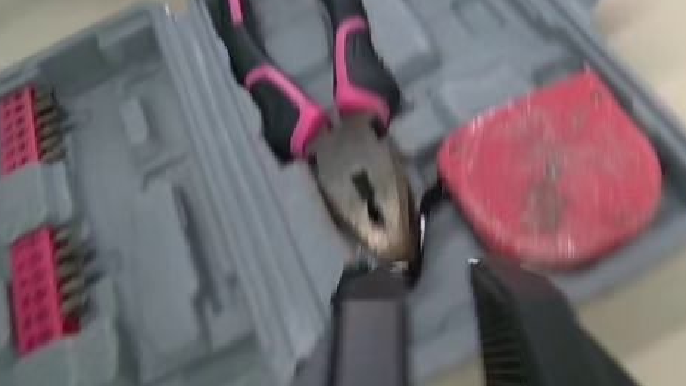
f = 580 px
Should someone behind the camera, looking the same way, grab the scuffed red tape measure with their right or left hand if they want to reach across their body?
Answer: Left
If I push the scuffed red tape measure from its left side, will it move toward the centre or away from the centre of the photo?
Answer: Away from the centre
